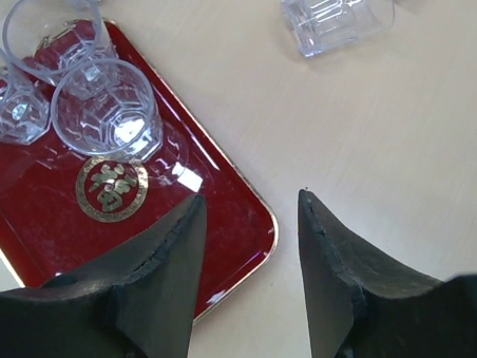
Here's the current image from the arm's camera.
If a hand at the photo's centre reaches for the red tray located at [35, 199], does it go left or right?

left

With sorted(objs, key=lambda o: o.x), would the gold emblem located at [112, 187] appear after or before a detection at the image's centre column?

before

